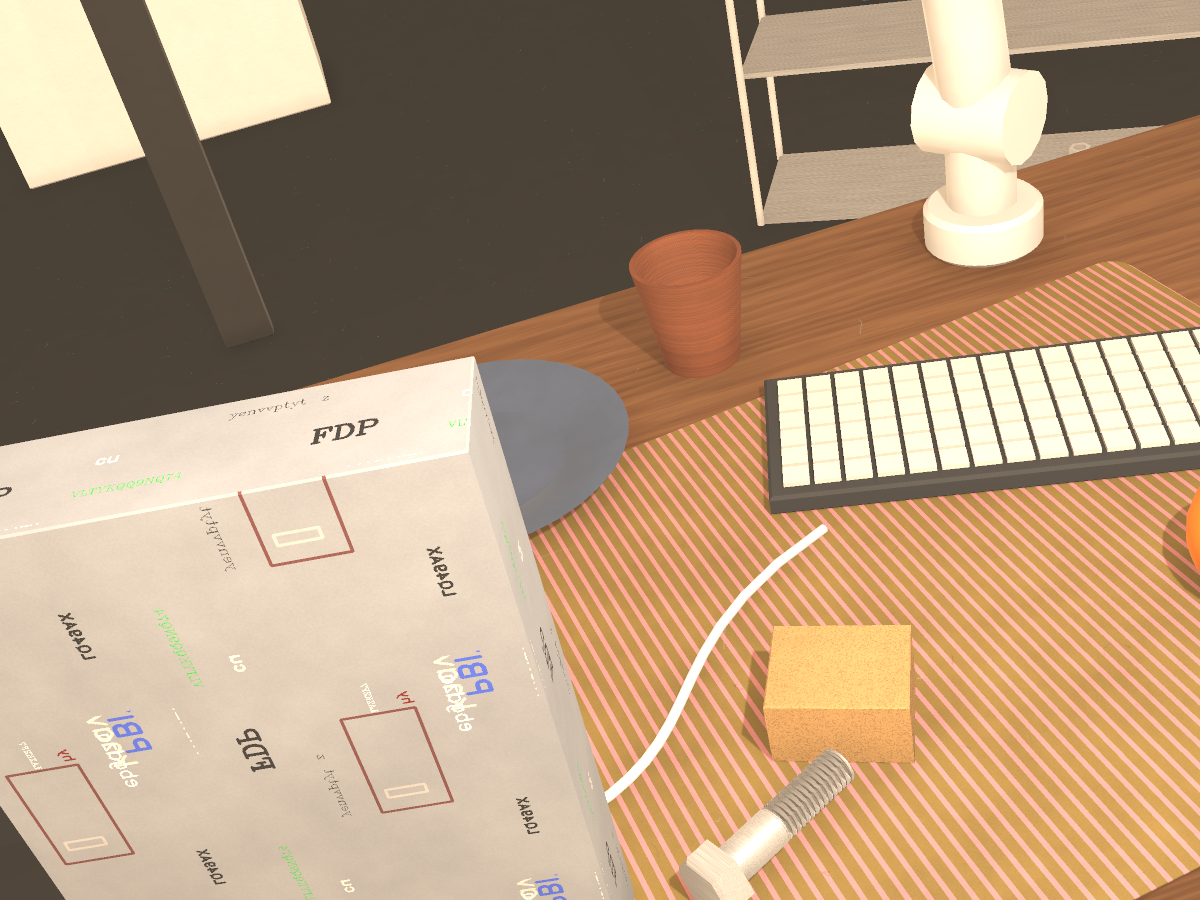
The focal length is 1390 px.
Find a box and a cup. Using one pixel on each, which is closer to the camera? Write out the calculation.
Box: at (841, 693), depth ≈ 67.5 cm
Cup: at (695, 309), depth ≈ 94.6 cm
Depths: 67.5 < 94.6
Closer to the camera: box
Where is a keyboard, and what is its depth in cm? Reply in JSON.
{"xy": [985, 422], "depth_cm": 85.8}
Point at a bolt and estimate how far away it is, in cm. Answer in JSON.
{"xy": [765, 832], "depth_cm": 63.9}
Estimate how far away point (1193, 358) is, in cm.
86.8
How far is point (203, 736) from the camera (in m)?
0.50
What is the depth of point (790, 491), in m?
0.85
